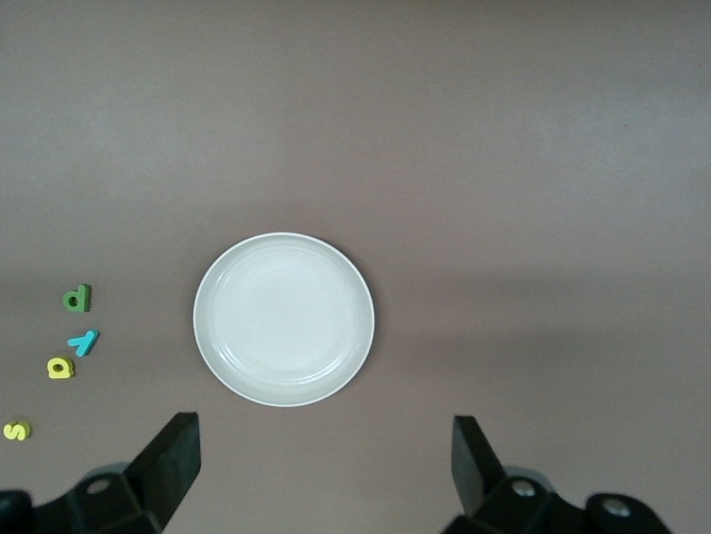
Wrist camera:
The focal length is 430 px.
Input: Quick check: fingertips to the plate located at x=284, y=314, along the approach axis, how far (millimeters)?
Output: 326mm
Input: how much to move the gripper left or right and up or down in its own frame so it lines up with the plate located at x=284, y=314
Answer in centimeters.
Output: 7cm left, 3cm down
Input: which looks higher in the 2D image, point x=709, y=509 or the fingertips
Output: the fingertips
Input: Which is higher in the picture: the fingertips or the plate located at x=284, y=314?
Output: the plate located at x=284, y=314
